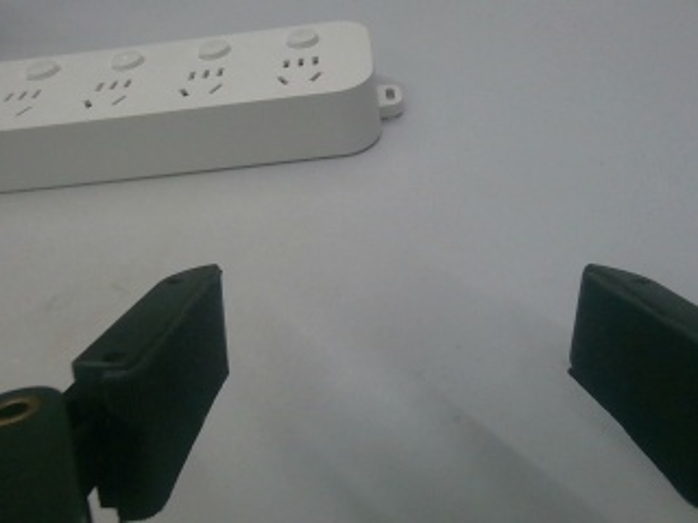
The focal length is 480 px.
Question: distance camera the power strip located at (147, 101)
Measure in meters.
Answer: 0.196

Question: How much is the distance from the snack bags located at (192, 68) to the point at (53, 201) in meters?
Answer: Can't see any snack bags.

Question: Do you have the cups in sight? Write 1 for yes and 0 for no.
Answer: 0

